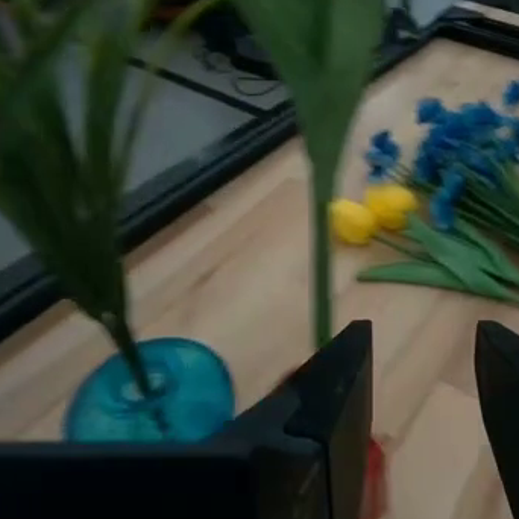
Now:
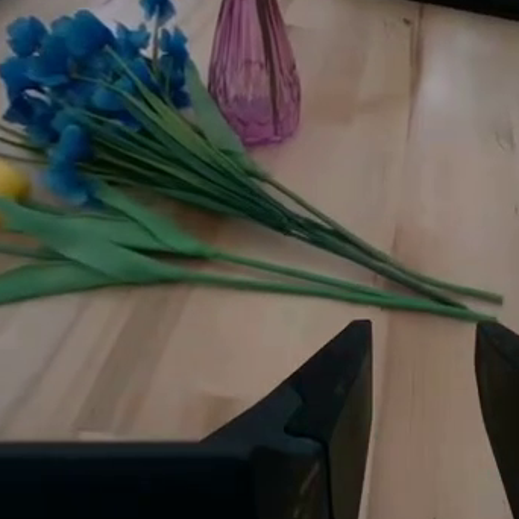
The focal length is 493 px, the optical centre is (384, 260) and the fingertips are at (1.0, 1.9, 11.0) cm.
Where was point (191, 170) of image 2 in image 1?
out of view
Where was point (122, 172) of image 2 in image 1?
[477, 213]
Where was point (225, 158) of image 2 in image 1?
out of view
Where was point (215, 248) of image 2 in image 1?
out of view
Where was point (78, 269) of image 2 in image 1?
[443, 273]
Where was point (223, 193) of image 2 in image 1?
out of view
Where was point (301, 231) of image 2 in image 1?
out of view
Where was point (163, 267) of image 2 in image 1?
[500, 288]
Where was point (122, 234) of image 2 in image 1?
[476, 257]
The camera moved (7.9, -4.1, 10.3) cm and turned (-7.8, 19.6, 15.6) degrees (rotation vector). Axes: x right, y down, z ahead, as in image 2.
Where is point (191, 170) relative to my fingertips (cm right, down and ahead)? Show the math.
In image 1: out of view, so can't triangulate
Estimated depth ≈ 30.1 cm
Right of the camera = (x - centre x) × depth / focal length = (191 - 384) × 30.1 / 493 = -11.8 cm
Down from the camera = (y - centre y) × depth / focal length = (170 - 260) × 30.1 / 493 = -5.5 cm
From the fingertips = (right, down, depth) - fingertips = (-11.8, -5.5, 30.1) - (1.0, 1.9, 11.0) = (-12.8, -7.4, 19.1) cm
Would closing now pinch that exact spot? no
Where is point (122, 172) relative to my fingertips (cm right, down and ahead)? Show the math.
In image 1: (477, 213)
Lens distortion: small
With the camera's turn undone = (477, 213) rotated by (7.8, -19.6, -15.6) degrees = (283, 143)
Shift in x = 283 - 122 = 161 px
Pixels from centre = 283 - 384 = -101 px
Depth = (focal length × move right - pixels from centre × move ahead) / shift = (493 × 7.9 - (-101) × 10.3) / 161 = (3894.7 - (-1040.3)) / 161 = 4935 / 161 = 30.7 cm
Right of the camera = (x - centre x) × depth / focal length = (122 - 384) × 30.7 / 493 = -16.3 cm
Down from the camera = (y - centre y) × depth / focal length = (172 - 260) × 30.7 / 493 = -5.5 cm
From the fingertips = (right, down, depth) - fingertips = (-16.3, -5.5, 30.7) - (1.0, 1.9, 11.0) = (-17.3, -7.4, 19.7) cm
Would closing now pinch that exact spot? no
